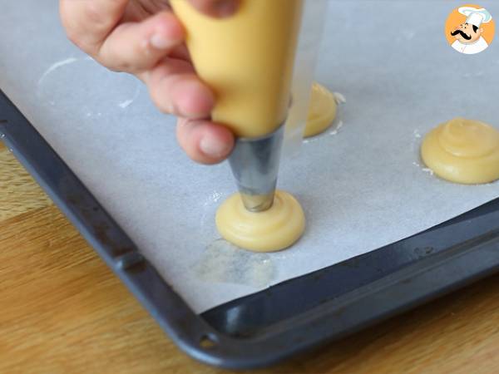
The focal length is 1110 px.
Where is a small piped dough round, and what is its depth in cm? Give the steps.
Position in the image: (261, 223)
Endpoints: (216, 223), (304, 223)
Apparent size = 304 − 216 = 88 px
True size ≈ 4.2 cm
Depth = focal length × true size ÷ apparent size = 1110 × 4.2 ÷ 88 = 53.0 cm
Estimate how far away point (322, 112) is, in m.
0.604
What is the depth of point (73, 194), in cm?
52.5
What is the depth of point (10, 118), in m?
0.572
